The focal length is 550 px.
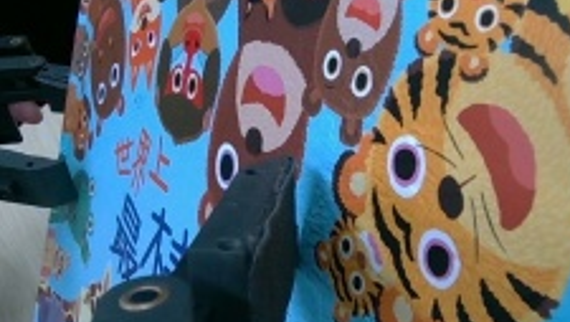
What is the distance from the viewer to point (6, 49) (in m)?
0.292

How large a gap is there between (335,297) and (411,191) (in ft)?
0.082

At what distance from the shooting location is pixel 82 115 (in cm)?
24.0

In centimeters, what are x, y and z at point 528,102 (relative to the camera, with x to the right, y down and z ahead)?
(2.9, -0.7, 6.3)

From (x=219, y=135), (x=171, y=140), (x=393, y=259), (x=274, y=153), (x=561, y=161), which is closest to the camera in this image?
(x=561, y=161)

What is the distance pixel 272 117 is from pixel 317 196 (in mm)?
36

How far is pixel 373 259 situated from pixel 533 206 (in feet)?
0.095

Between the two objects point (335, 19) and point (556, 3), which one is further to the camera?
point (335, 19)

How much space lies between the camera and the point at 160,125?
0.587ft

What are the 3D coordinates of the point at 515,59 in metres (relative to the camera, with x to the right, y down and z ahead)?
(0.028, -0.012, 0.064)

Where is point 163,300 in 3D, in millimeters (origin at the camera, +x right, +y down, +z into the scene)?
(-13, 16, 64)

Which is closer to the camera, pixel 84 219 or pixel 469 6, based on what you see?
pixel 469 6

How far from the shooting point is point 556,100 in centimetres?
5.9

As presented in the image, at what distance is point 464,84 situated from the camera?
7.0cm

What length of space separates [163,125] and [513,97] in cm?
13.0

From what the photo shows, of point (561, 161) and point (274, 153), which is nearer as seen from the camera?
point (561, 161)

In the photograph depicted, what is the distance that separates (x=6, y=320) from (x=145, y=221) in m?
0.243

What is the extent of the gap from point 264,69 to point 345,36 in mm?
44

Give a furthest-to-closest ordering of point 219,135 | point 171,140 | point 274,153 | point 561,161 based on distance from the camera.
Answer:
1. point 171,140
2. point 219,135
3. point 274,153
4. point 561,161

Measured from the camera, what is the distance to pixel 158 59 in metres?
0.181

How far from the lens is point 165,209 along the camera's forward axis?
0.572ft

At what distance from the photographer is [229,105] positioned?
5.71 inches

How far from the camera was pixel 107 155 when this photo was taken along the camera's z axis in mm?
215
